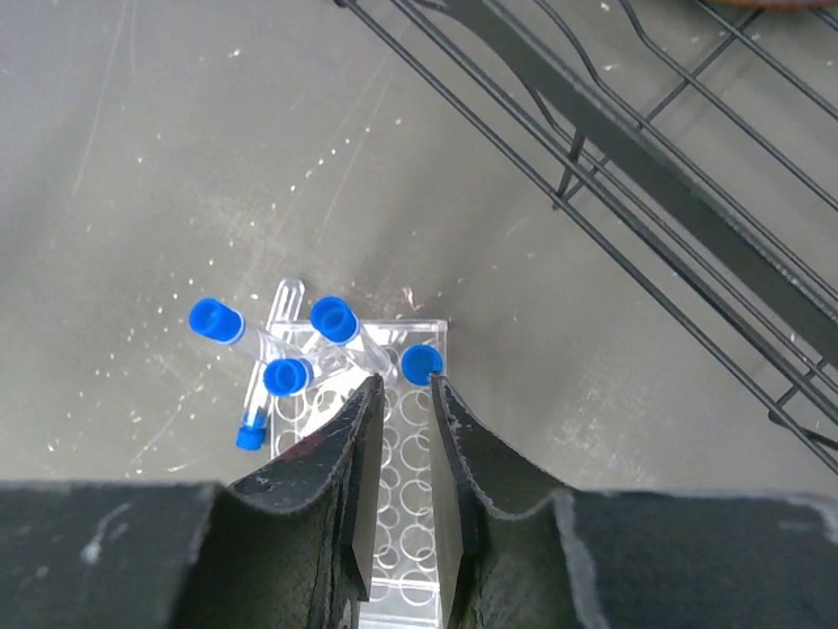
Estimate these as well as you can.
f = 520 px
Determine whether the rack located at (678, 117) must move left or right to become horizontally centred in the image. left
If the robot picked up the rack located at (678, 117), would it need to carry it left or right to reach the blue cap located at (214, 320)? left
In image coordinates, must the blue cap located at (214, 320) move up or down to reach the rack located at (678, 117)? up
